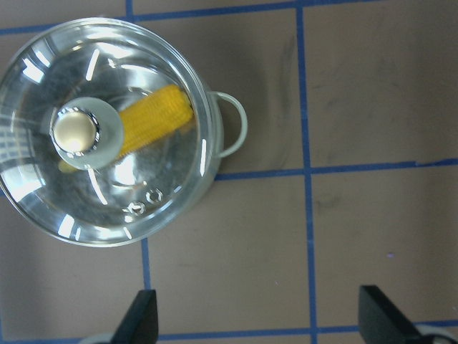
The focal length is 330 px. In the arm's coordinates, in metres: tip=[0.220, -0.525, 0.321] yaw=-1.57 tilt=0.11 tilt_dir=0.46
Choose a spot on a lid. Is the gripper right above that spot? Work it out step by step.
Lid: at (72, 86)
Going straight down, the gripper lands at: (251, 214)
Offset right in the image ≈ -0.201 m
Offset up in the image ≈ 0.160 m
Image right, in the arm's axes = (cos(yaw), sin(yaw)) = (cos(-1.57), sin(-1.57)) = (0.001, -1.000)
Image up, in the arm's axes = (-sin(yaw), cos(yaw)) = (1.000, 0.001)
Move = offset right · image right + offset up · image up = -0.201 · (0.001, -1.000) + 0.160 · (1.000, 0.001) = (0.160, 0.201) m
Target = tip + move = (0.220, -0.525) + (0.160, 0.201) = (0.380, -0.324) m
Distance to move = √(0.160² + 0.201²) = 0.257 m
Lined up (within 0.02 m)? 0.257 ≥ 0.02, so no
